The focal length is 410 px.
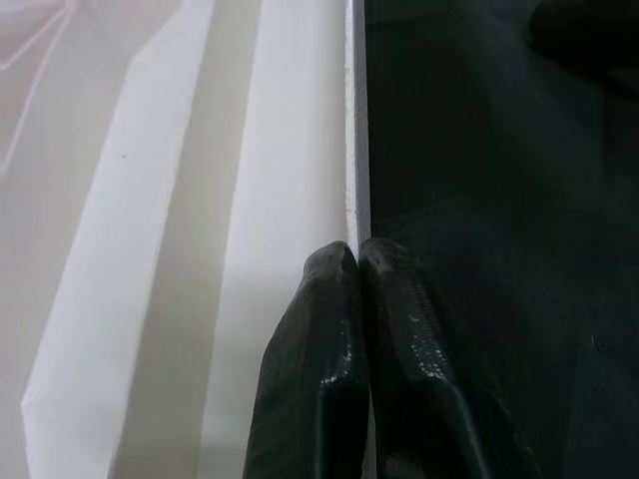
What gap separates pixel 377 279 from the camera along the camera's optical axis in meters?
0.074

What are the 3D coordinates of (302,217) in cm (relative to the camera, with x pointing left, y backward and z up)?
(0.8, -16.2, 0.8)

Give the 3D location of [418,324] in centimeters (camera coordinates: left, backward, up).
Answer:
(-1.5, -6.1, -1.3)

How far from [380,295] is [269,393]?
2.4cm

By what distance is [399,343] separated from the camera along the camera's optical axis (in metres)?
0.061

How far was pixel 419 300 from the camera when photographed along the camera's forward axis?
0.065m

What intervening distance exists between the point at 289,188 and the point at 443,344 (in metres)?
0.122

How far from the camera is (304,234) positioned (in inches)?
6.20

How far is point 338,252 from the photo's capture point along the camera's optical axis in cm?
8.8

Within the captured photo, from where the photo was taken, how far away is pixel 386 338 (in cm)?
6.4

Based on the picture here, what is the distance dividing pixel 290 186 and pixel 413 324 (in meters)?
0.119

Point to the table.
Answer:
[300, 149]

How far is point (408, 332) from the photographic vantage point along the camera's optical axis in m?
0.061

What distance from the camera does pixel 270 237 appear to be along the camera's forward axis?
0.162m
